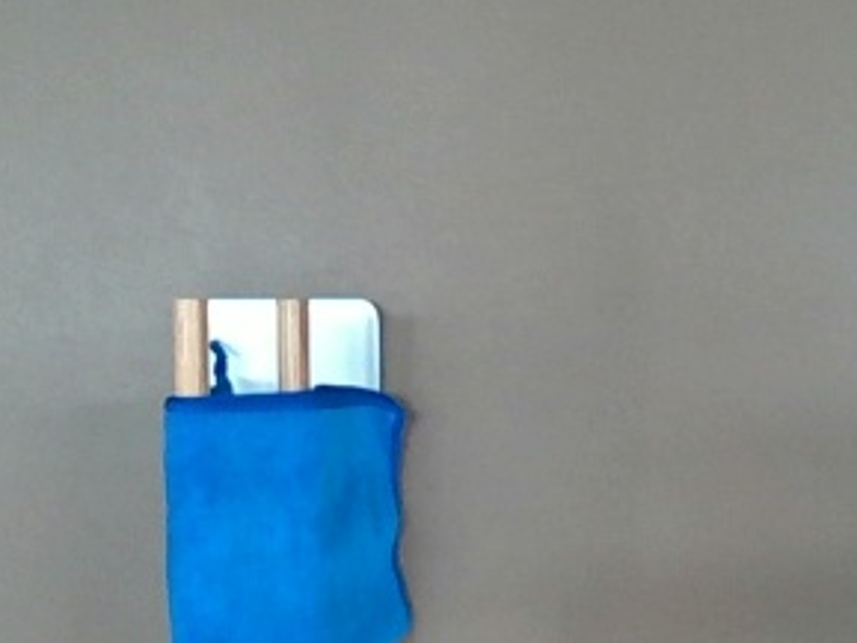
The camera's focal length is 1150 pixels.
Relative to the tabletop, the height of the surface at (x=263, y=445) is 0.124 m.
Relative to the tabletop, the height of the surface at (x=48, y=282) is 0.000 m.
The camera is 0.645 m above the tabletop.
